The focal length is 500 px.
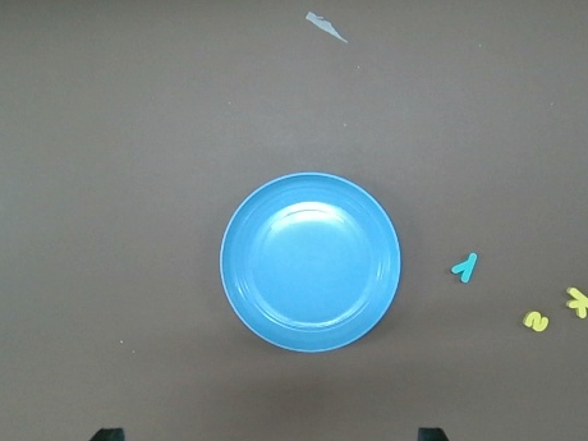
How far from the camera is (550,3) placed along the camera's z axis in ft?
1.81

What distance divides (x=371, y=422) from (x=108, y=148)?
0.44 metres

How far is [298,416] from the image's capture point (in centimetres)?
56.5

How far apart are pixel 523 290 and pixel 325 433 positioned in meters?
0.28

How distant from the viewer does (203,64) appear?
0.57m

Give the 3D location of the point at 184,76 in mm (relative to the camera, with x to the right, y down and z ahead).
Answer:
(-123, -163, 572)

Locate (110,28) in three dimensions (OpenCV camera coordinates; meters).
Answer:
(-0.207, -0.216, 0.577)

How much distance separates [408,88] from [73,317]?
46.7cm

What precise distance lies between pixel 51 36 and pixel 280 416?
51.0 cm

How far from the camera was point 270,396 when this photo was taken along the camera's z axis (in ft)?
1.86

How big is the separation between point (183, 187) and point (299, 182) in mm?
135

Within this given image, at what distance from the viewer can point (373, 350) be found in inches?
22.09

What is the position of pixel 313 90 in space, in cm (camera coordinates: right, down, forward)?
(2.2, -14.6, 56.5)

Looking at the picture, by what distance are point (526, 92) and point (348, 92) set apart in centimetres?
19.8

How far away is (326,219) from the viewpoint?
55.6cm

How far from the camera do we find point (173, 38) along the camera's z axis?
57.3 centimetres

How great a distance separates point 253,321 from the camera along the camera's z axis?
0.55 metres

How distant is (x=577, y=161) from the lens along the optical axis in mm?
550
